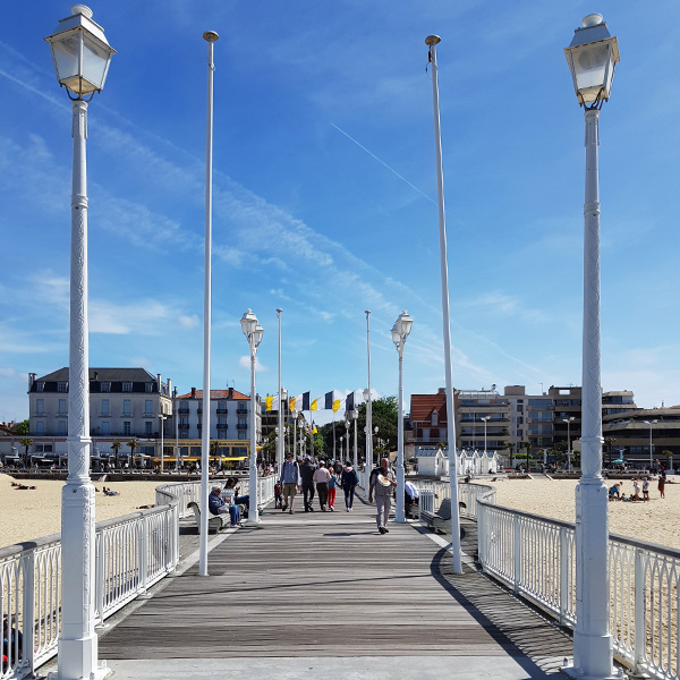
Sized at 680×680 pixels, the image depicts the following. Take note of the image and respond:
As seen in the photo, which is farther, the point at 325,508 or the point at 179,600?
the point at 325,508

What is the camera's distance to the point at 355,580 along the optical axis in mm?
10141

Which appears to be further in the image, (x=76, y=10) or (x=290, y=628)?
(x=290, y=628)

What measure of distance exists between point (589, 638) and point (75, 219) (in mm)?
5303

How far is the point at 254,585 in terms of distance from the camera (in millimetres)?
9875

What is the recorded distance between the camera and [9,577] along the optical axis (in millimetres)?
5652

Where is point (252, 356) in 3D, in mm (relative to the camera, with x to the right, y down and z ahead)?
(-2094, 392, 18219)

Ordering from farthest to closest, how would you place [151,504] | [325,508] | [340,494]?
[151,504] → [340,494] → [325,508]

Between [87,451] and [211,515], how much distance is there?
12081 millimetres

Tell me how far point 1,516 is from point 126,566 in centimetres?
2752

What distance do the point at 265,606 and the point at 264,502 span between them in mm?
17660

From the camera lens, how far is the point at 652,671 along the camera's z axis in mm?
5801

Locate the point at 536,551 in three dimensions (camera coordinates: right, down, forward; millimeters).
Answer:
(2239, 2407, 8703)

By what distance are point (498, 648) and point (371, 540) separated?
815 centimetres

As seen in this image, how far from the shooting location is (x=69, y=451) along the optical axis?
20.7 feet

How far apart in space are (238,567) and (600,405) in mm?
6953

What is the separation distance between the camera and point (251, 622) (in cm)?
771

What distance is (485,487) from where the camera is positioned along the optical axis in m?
16.8

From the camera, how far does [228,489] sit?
63.8ft

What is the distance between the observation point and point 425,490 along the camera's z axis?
20.3m

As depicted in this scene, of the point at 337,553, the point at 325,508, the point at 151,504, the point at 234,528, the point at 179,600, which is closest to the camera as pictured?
the point at 179,600

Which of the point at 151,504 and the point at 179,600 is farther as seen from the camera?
the point at 151,504

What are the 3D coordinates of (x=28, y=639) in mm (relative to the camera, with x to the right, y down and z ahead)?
(-2404, 2317, 5906)
